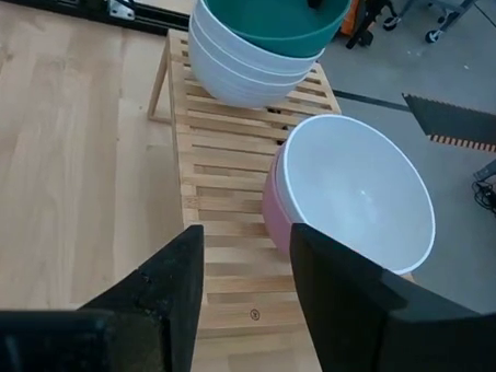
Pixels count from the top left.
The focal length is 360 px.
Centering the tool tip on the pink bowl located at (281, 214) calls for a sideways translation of four centimetres right.
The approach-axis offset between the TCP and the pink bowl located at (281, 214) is sixteen centimetres.
